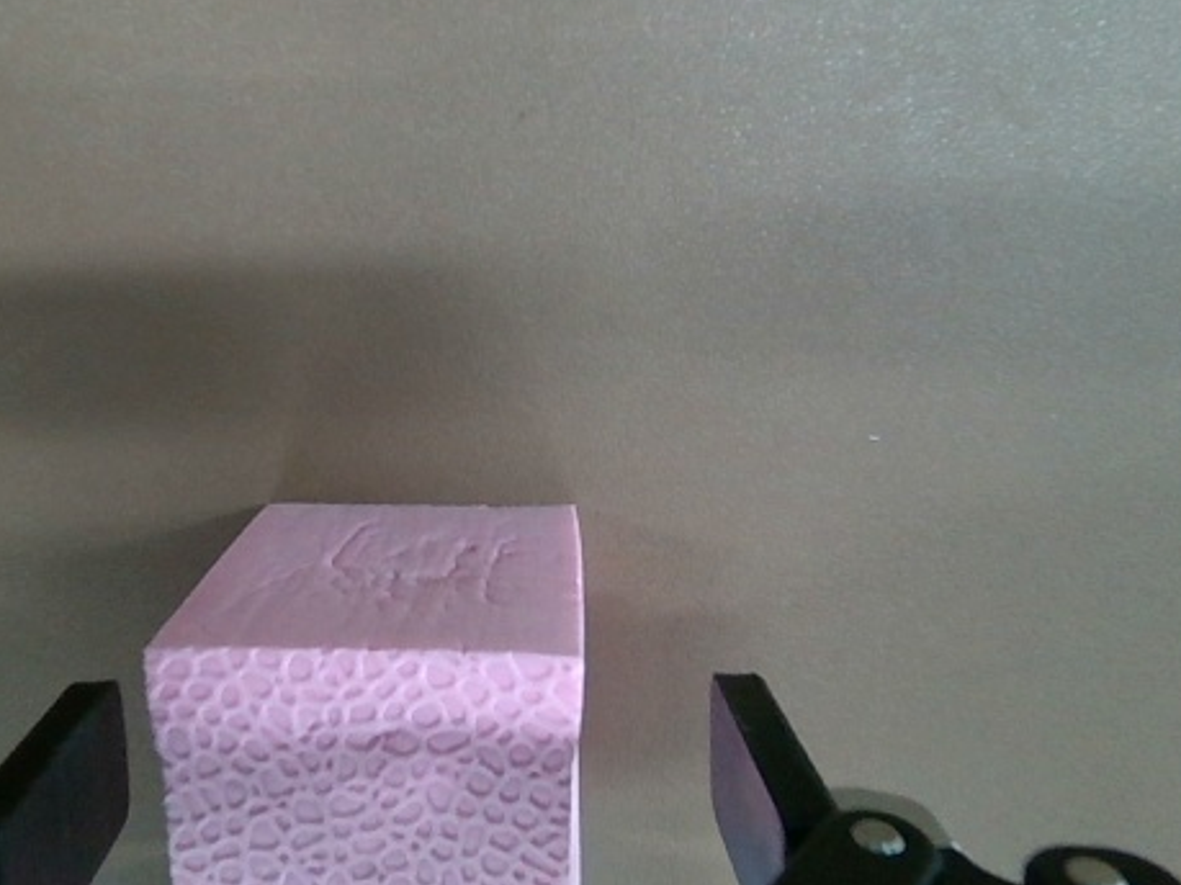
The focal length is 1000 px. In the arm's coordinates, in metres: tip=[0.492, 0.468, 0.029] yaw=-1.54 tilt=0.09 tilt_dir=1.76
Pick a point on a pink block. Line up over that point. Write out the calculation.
Pink block: at (366, 677)
Spot straight below the gripper: (419, 695)
Offset right in the picture ≈ -0.002 m
Offset up in the picture ≈ 0.019 m
Picture right, in the arm's axes = (cos(yaw), sin(yaw)) = (cos(-1.54), sin(-1.54)) = (0.031, -1.000)
Picture up, in the arm's axes = (-sin(yaw), cos(yaw)) = (1.000, 0.031)
Move = offset right · picture right + offset up · picture up = -0.002 · (0.031, -1.000) + 0.019 · (1.000, 0.031) = (0.019, 0.003) m
Goal = tip + move = (0.492, 0.468) + (0.019, 0.003) = (0.511, 0.471) m
Distance to move = √(0.019² + 0.003²) = 0.019 m
Lined up already (within 0.02 m)? 0.019 < 0.02, so yes
